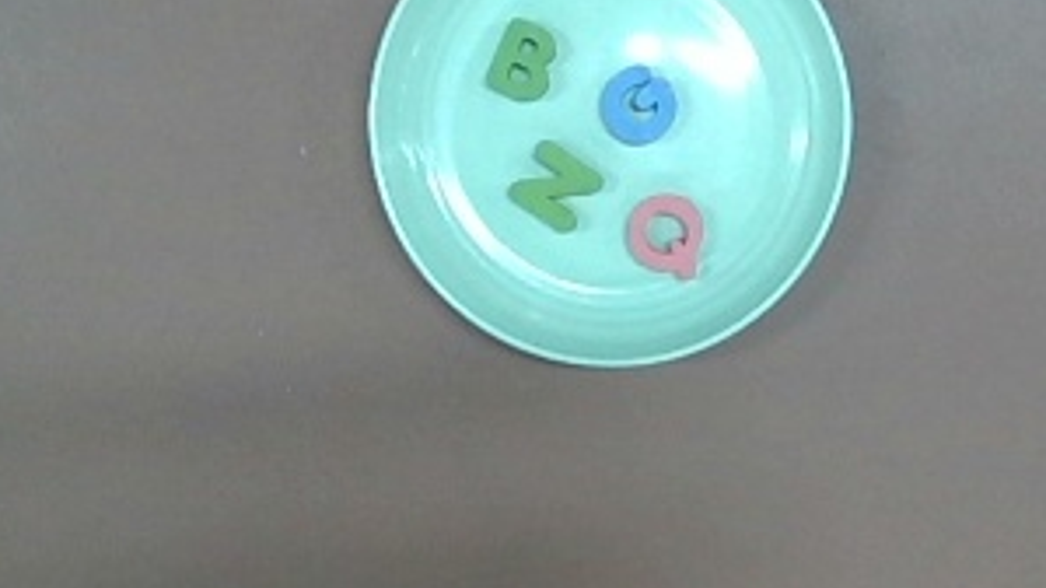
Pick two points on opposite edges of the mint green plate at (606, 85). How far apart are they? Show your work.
Physical span ≈ 19.6 cm
Edge pixels: (372, 122), (848, 122)
Span in pixels = 848 - 372 = 476 px
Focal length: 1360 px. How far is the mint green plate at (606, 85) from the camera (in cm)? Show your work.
Distance = focal length · physical span / span in pixels = 1360 · 19.6 / 476 = 56.0 cm
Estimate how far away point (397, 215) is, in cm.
56.0
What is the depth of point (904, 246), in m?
0.586
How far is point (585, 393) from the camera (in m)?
0.596
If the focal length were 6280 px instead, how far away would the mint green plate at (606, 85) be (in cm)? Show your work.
Distance = focal length · physical span / span in pixels = 6280 · 19.6 / 476 = 258.6 cm
